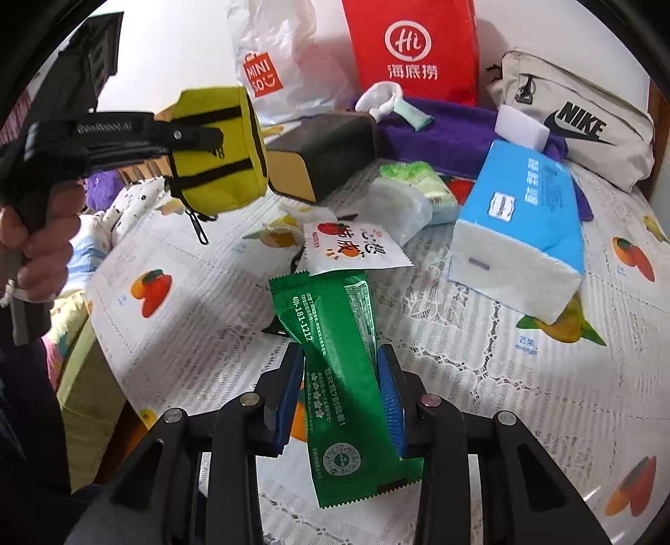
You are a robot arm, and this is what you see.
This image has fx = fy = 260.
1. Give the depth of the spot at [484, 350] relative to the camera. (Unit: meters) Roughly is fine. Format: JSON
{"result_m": 0.14}
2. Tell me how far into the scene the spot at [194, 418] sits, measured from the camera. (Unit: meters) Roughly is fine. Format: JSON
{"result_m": 0.07}
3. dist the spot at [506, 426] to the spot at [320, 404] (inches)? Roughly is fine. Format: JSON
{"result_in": 3}
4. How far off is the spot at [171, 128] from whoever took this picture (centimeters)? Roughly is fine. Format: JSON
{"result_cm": 12}
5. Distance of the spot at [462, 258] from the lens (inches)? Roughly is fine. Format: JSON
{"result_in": 6}
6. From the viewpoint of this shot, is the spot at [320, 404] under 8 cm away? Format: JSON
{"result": false}
